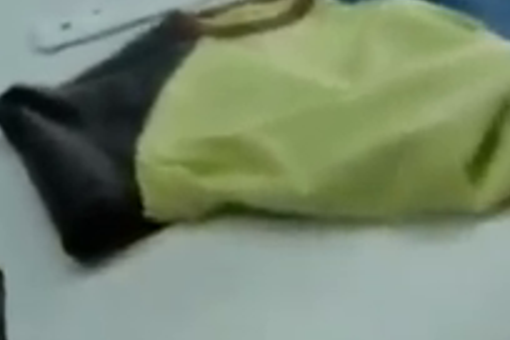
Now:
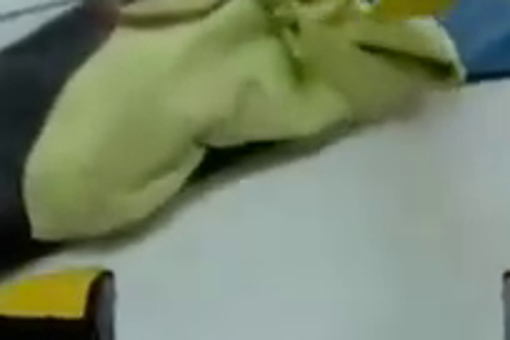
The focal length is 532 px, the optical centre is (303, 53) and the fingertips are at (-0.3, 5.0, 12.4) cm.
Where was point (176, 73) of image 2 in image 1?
[263, 75]
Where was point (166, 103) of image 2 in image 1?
[258, 102]
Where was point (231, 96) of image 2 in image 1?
[320, 94]
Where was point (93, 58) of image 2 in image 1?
[183, 66]
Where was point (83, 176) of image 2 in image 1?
[188, 167]
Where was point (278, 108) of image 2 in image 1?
[368, 105]
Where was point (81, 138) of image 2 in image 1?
[182, 135]
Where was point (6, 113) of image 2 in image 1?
[110, 116]
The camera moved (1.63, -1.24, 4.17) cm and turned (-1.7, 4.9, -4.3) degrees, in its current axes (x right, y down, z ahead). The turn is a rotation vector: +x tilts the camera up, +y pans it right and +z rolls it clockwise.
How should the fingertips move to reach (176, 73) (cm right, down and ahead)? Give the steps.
In image 1: (263, 75)
Lens distortion: too large to triangulate
Depth by eye ≈ 30.1 cm
Right of the camera = (x − centre x) × depth ÷ focal length = (176 − 303) × 30.1 ÷ 532 = -7.2 cm
Down from the camera = (y − centre y) × depth ÷ focal length = (73 − 53) × 30.1 ÷ 532 = 1.1 cm
From the fingertips = (right, down, depth) − fingertips = (-7.2, 1.1, 30.1) − (-0.3, 5.0, 12.4) = (-6.9, -3.9, 17.7) cm
Is that point where the fingertips would close? no
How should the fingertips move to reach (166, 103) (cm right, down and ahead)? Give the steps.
In image 1: (258, 102)
Lens distortion: too large to triangulate
Depth by eye ≈ 27.7 cm
Right of the camera ≈ -7.3 cm
Down from the camera ≈ 2.7 cm
From the fingertips = (right, down, depth) − fingertips = (-7.3, 2.7, 27.7) − (-0.3, 5.0, 12.4) = (-7.0, -2.3, 15.3) cm
Is that point where the fingertips would close? no
